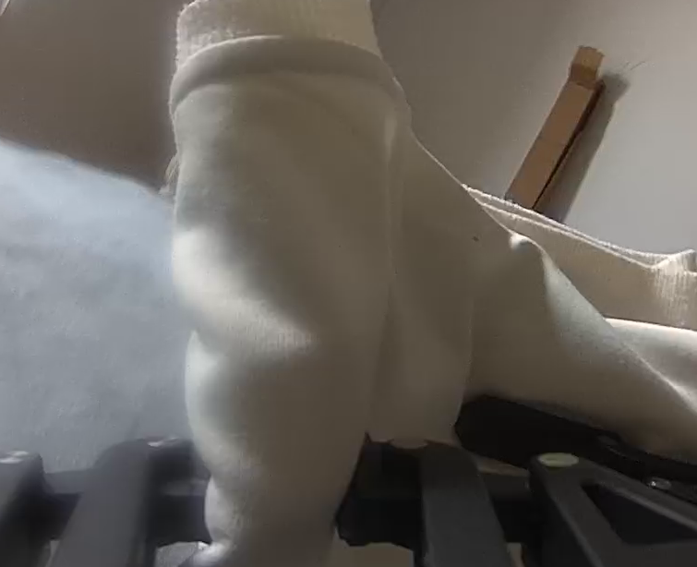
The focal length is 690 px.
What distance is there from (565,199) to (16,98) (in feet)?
5.634

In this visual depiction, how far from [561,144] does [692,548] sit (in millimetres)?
2105

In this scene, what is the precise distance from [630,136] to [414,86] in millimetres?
837

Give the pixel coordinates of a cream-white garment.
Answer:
(295, 210)

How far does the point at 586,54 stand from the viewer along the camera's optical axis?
6.457 ft

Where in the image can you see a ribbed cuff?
[277,16]

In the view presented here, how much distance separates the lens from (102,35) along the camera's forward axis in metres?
1.902

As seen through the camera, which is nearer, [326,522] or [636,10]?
[326,522]

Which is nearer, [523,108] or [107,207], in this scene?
[107,207]

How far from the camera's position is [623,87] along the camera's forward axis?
1.978 meters

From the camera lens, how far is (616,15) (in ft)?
6.590

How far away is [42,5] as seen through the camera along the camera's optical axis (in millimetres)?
1721

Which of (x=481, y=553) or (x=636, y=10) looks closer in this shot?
(x=481, y=553)

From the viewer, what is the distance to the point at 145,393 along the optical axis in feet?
2.226

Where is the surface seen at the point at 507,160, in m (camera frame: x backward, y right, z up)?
(-2.171, 0.525, 0.396)

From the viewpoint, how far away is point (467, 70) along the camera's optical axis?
2.312m

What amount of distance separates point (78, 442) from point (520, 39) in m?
2.109

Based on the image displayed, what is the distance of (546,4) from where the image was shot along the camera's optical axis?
2171 millimetres

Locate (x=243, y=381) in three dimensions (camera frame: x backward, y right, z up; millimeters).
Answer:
(-109, -17, -16)
